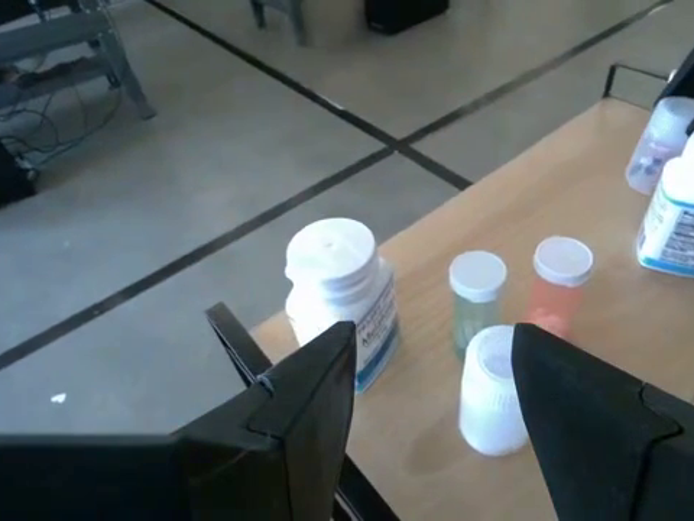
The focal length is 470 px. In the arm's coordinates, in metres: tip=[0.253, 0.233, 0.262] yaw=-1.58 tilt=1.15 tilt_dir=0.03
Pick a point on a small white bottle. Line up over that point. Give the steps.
Small white bottle: at (684, 107)
Where the gripper would land: below the picture
Gap right in the picture ≈ 0.169 m
Gap up in the picture ≈ 0.222 m
Picture right, in the arm's axes = (cos(yaw), sin(yaw)) = (cos(-1.58), sin(-1.58)) = (-0.009, -1.000)
Picture up, in the arm's axes = (-sin(yaw), cos(yaw)) = (1.000, -0.009)
Move = gap right × picture right + gap up × picture up = 0.169 × (-0.009, -1.000) + 0.222 × (1.000, -0.009) = (0.220, -0.171) m
Goal = tip + move = (0.253, 0.233) + (0.220, -0.171) = (0.473, 0.062) m
Distance to move = √(0.220² + (-0.171)²) = 0.279 m
Lined up already (within 0.02 m)? 0.279 ≥ 0.02, so no
